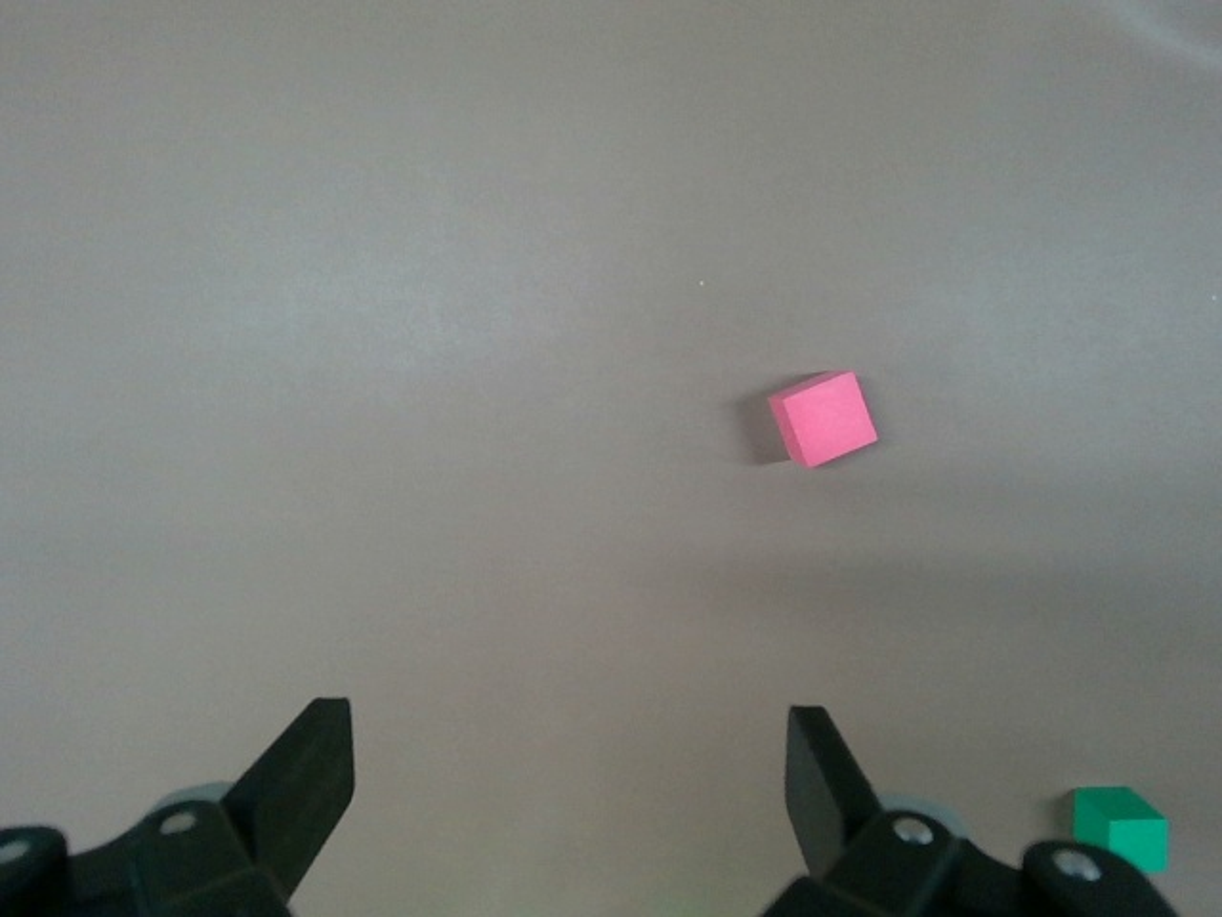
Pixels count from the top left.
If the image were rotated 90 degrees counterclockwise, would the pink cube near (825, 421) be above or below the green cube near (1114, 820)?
below
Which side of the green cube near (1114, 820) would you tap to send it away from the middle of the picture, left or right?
left
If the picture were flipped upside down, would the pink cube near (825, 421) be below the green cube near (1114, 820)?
yes
